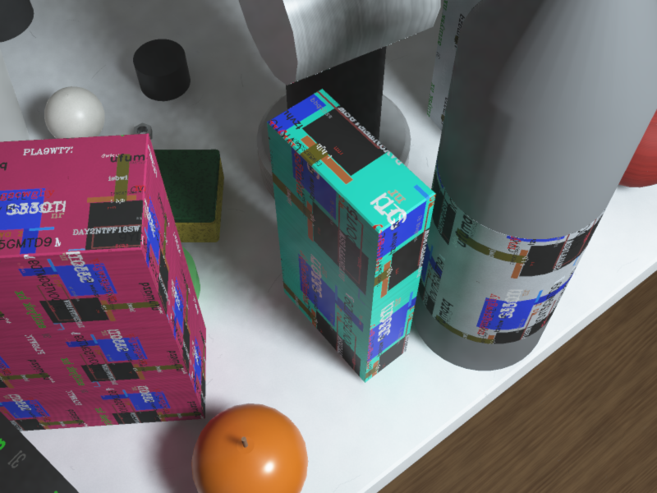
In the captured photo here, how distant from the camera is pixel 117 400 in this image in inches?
18.11

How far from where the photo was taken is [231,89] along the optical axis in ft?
2.094

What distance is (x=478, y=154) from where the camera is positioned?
0.350 metres

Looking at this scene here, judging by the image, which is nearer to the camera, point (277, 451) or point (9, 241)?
point (9, 241)

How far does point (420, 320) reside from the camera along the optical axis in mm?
510

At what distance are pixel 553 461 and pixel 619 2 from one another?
3.885 ft

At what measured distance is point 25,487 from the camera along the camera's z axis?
30.9 centimetres

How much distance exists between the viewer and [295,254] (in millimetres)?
476

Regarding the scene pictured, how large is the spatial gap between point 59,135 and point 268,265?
182 millimetres

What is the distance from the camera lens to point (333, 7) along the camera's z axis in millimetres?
421

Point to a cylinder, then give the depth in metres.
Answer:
(162, 70), 0.612 metres

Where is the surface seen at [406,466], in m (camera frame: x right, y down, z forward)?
(0.048, 0.136, 0.499)

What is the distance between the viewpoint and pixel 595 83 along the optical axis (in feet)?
0.999

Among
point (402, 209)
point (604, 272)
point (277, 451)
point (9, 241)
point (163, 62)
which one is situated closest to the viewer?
point (9, 241)

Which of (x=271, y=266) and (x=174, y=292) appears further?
(x=271, y=266)

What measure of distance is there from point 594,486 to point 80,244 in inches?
47.42

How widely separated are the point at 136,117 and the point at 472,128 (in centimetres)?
35.3

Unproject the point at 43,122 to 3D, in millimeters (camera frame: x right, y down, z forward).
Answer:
(-219, -96, 621)
